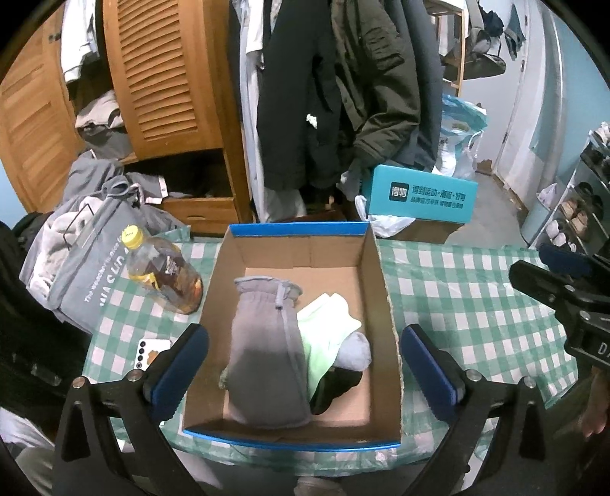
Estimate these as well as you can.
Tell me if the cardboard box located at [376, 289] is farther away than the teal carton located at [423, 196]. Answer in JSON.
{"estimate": false}

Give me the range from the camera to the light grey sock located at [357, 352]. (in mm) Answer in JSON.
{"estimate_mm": 287}

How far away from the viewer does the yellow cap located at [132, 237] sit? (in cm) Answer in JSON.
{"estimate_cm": 24.6}

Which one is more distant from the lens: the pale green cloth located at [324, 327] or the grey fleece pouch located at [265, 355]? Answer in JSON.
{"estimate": "pale green cloth"}

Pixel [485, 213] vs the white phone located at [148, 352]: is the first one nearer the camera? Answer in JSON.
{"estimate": false}

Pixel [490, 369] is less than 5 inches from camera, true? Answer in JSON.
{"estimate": false}

